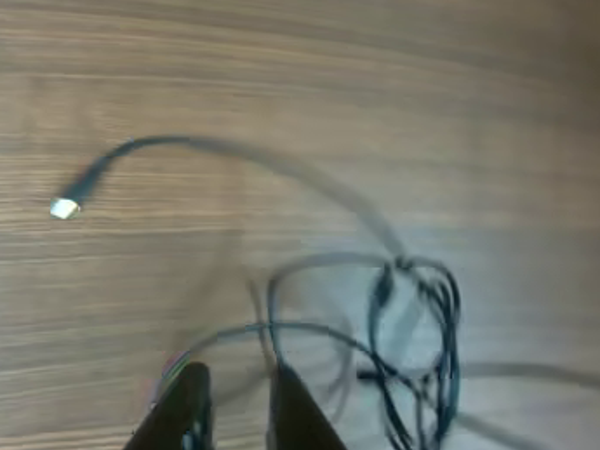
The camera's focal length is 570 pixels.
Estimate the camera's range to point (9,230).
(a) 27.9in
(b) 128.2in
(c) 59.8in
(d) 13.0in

d

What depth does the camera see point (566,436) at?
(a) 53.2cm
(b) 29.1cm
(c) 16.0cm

a

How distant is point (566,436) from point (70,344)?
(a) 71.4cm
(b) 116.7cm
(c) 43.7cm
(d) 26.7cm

c

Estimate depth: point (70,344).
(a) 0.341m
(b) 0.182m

a

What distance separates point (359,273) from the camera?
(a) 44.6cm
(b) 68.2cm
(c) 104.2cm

a

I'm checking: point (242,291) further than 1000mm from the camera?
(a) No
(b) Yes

a

